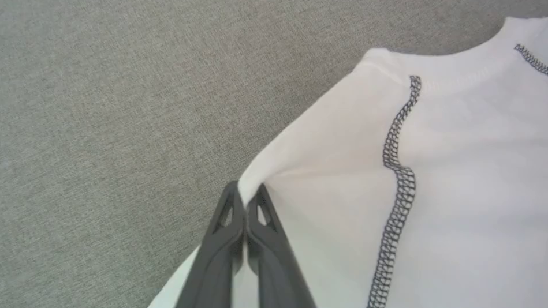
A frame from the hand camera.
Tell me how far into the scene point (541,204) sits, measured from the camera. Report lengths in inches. 6.2 in.
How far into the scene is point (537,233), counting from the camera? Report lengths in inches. 6.1 in.
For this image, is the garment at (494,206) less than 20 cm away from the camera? Yes.
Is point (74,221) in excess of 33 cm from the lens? No.
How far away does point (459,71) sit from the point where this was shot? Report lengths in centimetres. 17.9 cm.
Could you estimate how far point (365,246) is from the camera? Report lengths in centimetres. 14.8 cm.
